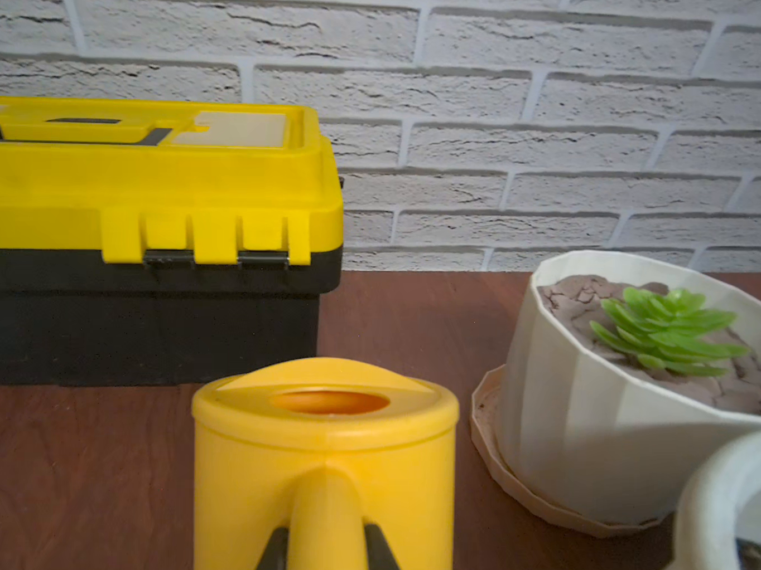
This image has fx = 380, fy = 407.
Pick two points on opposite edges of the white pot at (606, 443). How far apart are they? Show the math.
Actual size ~ 14.8 cm
Edge pixels: (637, 523), (707, 276)
Size in pixels = sqrt((707 - 637)**2 + (523 - 276)**2) = 257 px
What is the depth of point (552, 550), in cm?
22.7
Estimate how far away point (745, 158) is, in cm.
45.8
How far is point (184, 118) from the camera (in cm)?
27.5
